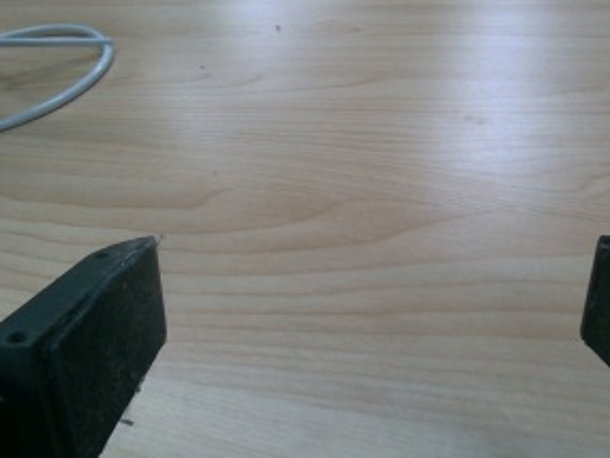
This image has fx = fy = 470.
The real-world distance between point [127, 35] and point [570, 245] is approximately 31.6 cm.
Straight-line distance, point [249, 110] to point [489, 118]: 12.0 cm.
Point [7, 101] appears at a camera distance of 29.0 cm.
